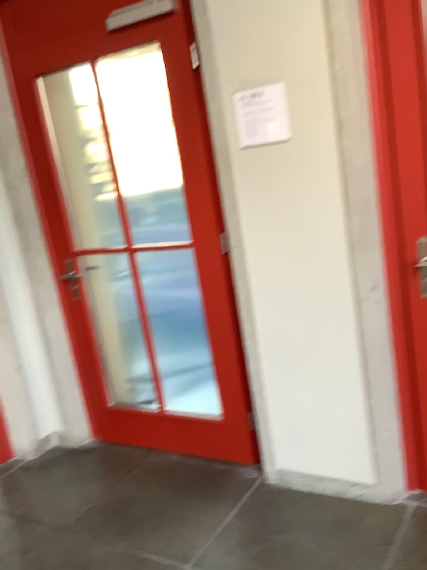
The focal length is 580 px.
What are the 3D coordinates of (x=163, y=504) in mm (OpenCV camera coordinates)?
(-222, 986, 2605)

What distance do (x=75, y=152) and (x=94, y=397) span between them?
136cm

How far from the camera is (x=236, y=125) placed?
7.44 ft

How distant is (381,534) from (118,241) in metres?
1.97

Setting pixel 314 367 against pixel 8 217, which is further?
pixel 8 217

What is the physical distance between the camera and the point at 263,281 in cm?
239

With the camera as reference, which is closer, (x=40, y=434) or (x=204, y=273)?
(x=204, y=273)

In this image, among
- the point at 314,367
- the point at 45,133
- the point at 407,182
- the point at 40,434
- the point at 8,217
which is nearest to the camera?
the point at 407,182

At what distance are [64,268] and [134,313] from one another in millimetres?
459

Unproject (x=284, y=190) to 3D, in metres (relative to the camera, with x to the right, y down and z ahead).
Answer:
(0.28, -0.37, 2.25)

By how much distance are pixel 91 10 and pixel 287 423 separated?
202cm

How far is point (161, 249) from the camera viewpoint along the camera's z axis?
2.72 metres

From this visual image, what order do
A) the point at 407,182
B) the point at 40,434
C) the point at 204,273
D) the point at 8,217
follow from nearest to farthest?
the point at 407,182 → the point at 204,273 → the point at 8,217 → the point at 40,434

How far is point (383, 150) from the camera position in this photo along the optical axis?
82.2 inches

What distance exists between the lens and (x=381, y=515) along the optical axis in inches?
90.1

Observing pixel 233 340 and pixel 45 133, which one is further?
pixel 45 133

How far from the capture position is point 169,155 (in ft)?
8.37

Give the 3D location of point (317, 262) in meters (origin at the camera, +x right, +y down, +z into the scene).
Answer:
(0.41, -0.09, 2.26)

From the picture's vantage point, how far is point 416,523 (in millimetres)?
2204

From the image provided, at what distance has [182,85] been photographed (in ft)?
7.94

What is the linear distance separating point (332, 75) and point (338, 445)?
1479 millimetres

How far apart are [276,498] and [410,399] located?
738mm

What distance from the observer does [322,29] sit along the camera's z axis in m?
2.00
